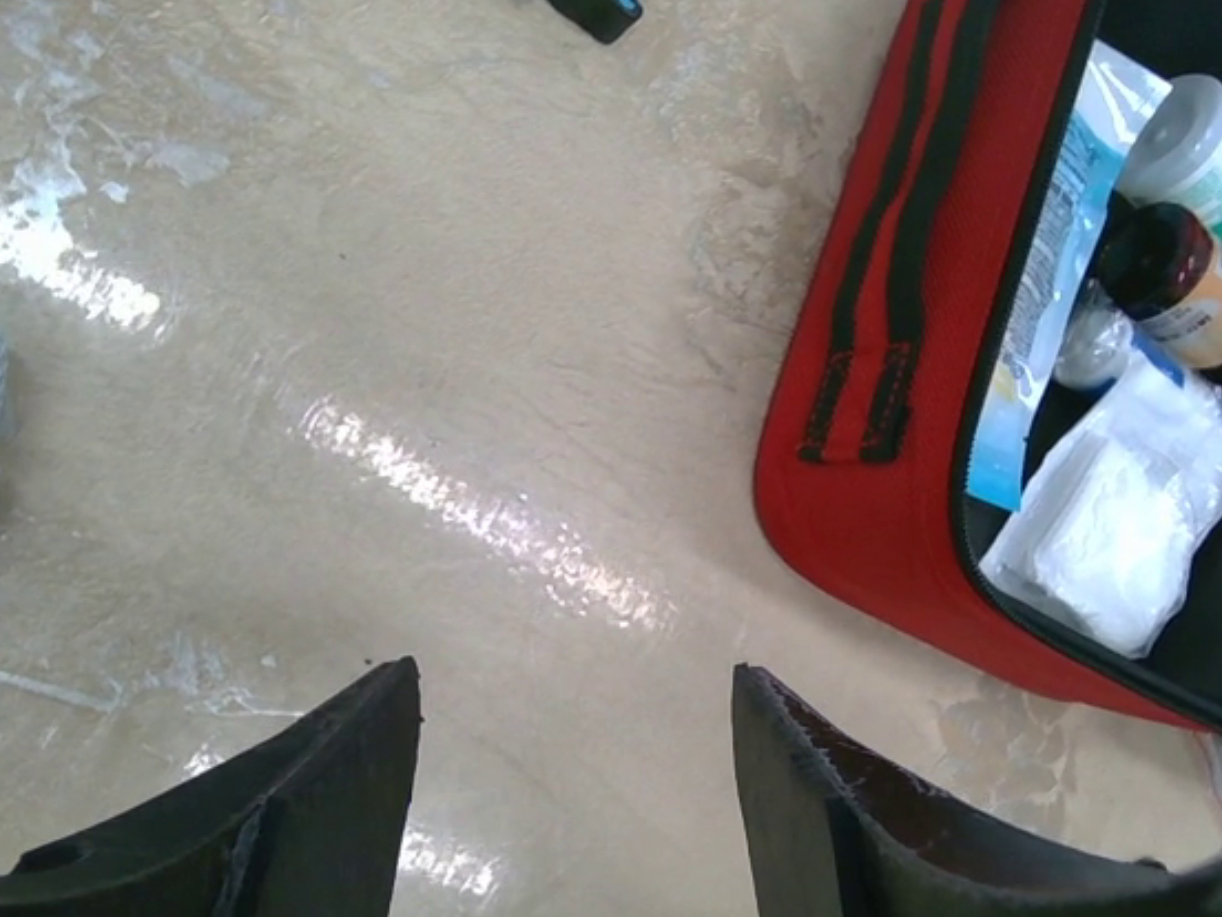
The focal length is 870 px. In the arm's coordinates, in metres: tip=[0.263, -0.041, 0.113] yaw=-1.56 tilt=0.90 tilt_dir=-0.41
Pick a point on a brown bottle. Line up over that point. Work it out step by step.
Brown bottle: at (1198, 302)
Where the gripper would land: (417, 611)
Gap right in the image ≈ 0.284 m
Gap up in the image ≈ 0.106 m
Image right, in the arm's axes = (cos(yaw), sin(yaw)) = (cos(-1.56), sin(-1.56)) = (0.011, -1.000)
Image up, in the arm's axes = (-sin(yaw), cos(yaw)) = (1.000, 0.011)
Move = gap right × image right + gap up × image up = 0.284 × (0.011, -1.000) + 0.106 × (1.000, 0.011) = (0.109, -0.283) m
Goal = tip + move = (0.263, -0.041) + (0.109, -0.283) = (0.372, -0.324) m
Distance to move = √(0.109² + (-0.283)²) = 0.303 m
Lined up already (within 0.02 m)? 0.303 ≥ 0.02, so no
